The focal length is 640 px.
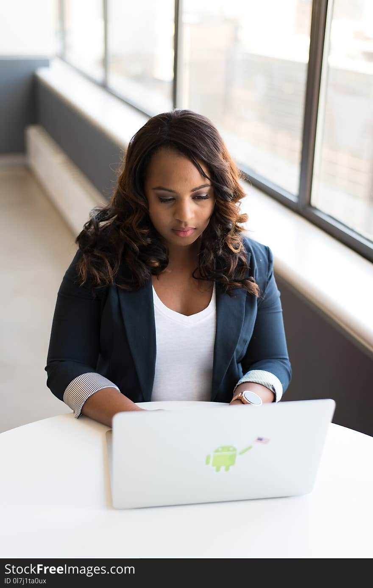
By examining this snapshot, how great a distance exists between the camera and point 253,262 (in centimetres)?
155

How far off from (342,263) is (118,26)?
3.57 metres

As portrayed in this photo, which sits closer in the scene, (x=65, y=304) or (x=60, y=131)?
(x=65, y=304)

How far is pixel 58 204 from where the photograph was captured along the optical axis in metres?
5.08

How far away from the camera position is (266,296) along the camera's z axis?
1.56 meters

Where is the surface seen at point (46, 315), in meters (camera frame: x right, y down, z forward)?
(-0.74, 0.12, 3.41)

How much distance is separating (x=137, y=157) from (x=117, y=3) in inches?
156

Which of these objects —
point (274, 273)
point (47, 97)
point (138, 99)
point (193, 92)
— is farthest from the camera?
point (47, 97)

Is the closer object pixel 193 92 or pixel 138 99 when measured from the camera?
pixel 193 92

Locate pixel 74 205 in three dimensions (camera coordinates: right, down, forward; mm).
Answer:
(-796, -630, 4551)

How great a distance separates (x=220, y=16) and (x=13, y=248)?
200 centimetres

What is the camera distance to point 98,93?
5.06 meters

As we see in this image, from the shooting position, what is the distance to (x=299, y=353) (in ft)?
6.93

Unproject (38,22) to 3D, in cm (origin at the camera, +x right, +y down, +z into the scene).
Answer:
(-133, -244, 577)

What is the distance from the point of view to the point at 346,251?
7.37ft

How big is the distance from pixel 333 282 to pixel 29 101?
4.76 m

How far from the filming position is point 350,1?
218 cm

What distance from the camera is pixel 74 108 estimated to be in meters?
4.68

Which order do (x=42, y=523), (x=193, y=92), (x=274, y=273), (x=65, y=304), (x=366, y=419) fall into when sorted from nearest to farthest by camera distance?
(x=42, y=523)
(x=65, y=304)
(x=366, y=419)
(x=274, y=273)
(x=193, y=92)

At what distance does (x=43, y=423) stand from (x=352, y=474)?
611 mm

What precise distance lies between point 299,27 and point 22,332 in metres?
1.91

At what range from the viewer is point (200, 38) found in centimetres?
356

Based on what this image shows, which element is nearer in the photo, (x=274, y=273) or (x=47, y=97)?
(x=274, y=273)
